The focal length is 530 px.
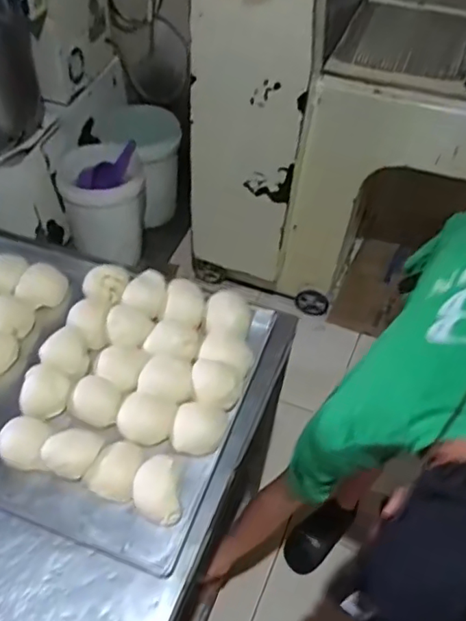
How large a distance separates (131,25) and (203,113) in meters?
0.953

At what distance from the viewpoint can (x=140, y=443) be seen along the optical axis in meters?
0.754

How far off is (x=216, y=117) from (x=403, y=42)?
56.0 centimetres

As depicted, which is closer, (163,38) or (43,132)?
(43,132)

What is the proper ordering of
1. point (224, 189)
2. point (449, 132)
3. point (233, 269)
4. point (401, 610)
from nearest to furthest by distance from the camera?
point (401, 610) < point (449, 132) < point (224, 189) < point (233, 269)

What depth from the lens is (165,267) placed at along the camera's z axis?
94.86 inches

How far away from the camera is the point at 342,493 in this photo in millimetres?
1501

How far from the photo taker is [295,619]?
1.365 metres

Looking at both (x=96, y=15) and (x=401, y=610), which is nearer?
(x=401, y=610)

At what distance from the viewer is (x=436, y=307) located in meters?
0.716

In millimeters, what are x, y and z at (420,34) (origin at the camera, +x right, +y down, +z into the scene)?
(504, -729, 1780)

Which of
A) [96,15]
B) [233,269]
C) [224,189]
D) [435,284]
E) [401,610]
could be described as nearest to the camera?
[401,610]

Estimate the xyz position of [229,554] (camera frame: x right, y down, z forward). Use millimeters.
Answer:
(-4, 520, 1053)

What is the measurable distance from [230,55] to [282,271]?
72.3 cm

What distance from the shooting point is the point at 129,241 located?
220.9 centimetres

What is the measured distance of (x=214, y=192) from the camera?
185.0 centimetres

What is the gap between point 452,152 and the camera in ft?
5.237

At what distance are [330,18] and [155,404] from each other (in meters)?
1.218

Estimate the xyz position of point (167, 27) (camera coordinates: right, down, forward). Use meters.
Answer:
(-0.281, -1.065, 2.394)

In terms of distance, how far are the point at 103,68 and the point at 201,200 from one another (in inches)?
37.36

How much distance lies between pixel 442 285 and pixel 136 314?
0.439 metres

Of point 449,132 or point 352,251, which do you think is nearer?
point 449,132

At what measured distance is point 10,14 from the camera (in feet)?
6.430
